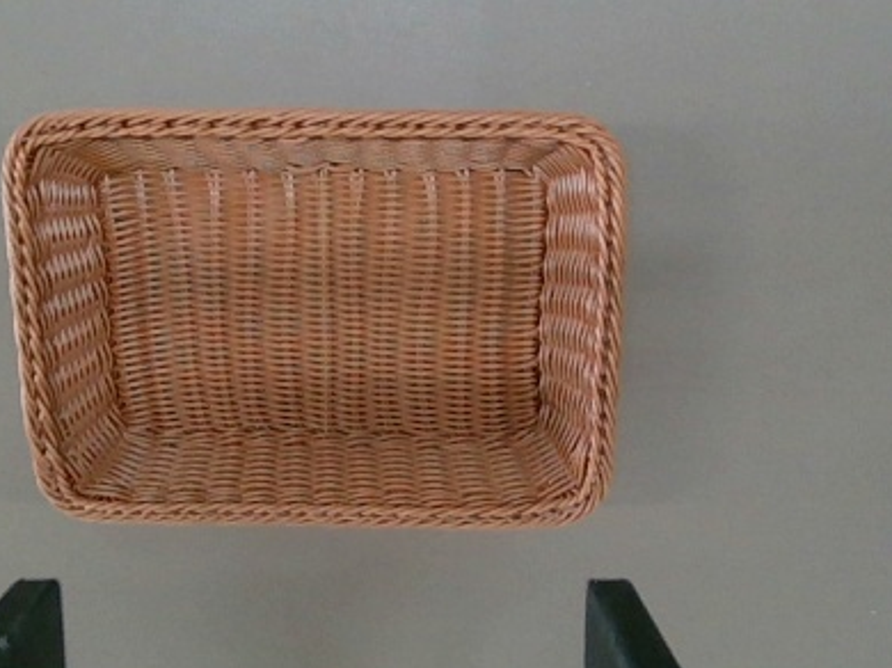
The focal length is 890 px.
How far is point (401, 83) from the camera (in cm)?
53.0
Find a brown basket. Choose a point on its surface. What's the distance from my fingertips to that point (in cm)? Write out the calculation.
Where the fingertips would meet: at (326, 599), depth ≈ 16.4 cm
Brown basket: at (305, 126), depth ≈ 47.6 cm
Forward = object depth - fingertip depth = 47.6 - 16.4 = 31.2 cm
Right of the fingertips ≈ -3.1 cm
Down from the fingertips ≈ -13.6 cm
Straight-line distance = √(forward² + right² + down²) = √(31.2² + (-3.1)² + (-13.6)²) = 34.2 cm
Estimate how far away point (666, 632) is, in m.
0.603
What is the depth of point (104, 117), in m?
0.479
